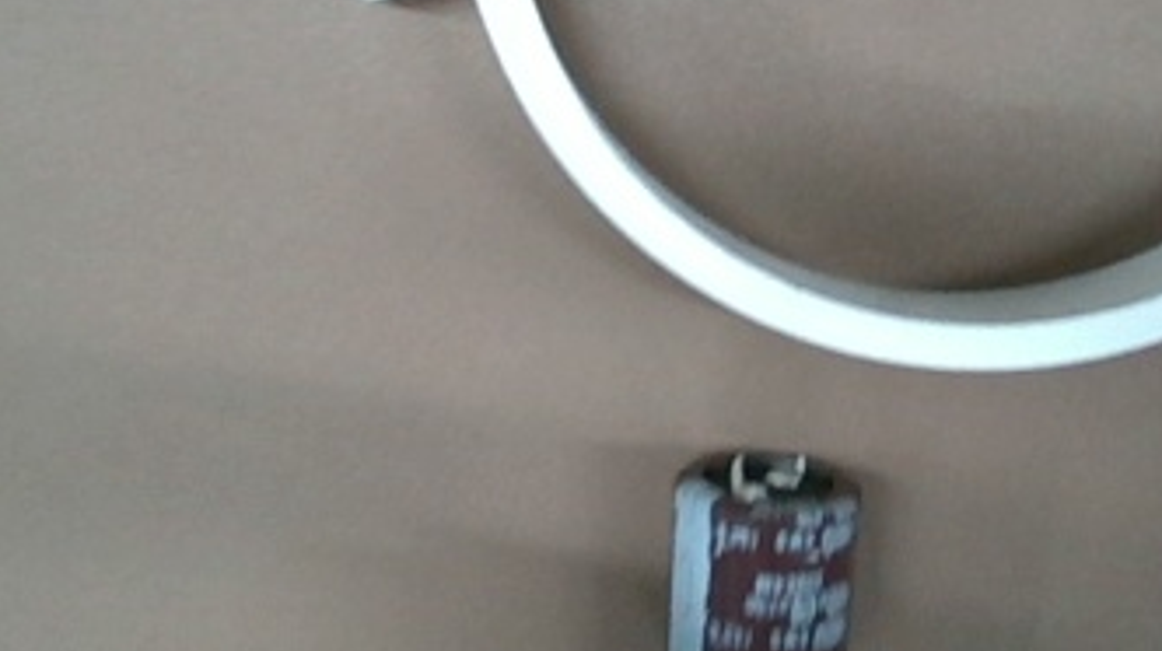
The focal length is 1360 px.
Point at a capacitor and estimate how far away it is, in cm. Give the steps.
Location: (764, 519)
Endpoints: (672, 611), (847, 622)
Apparent size = √((847 - 672)² + (622 - 611)²) = 175 px
True size ≈ 2.8 cm
Depth = focal length · true size / apparent size = 1360 · 2.8 / 175 = 21.8 cm
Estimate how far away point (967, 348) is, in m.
0.205
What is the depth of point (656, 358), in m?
0.232
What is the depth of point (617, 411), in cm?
23.4
